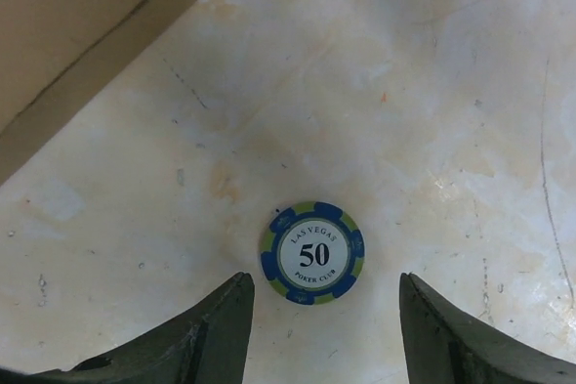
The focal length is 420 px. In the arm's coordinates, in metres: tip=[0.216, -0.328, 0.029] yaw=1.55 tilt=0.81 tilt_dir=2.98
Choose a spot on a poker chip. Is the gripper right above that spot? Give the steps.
Poker chip: at (313, 240)
Where the gripper would land: (319, 277)
Error right in the picture ≈ -0.002 m
Error up in the picture ≈ 0.015 m
Picture right, in the arm's axes = (cos(yaw), sin(yaw)) = (cos(1.55), sin(1.55)) = (0.021, 1.000)
Picture up, in the arm's axes = (-sin(yaw), cos(yaw)) = (-1.000, 0.021)
Move = error right * picture right + error up * picture up = -0.002 * (0.021, 1.000) + 0.015 * (-1.000, 0.021) = (-0.015, -0.002) m
New position = tip + move = (0.216, -0.328) + (-0.015, -0.002) = (0.201, -0.330) m
Length of the move = sqrt((-0.015)^2 + (-0.002)^2) = 0.015 m
Lined up (within 0.02 m)? 0.015 < 0.02, so yes
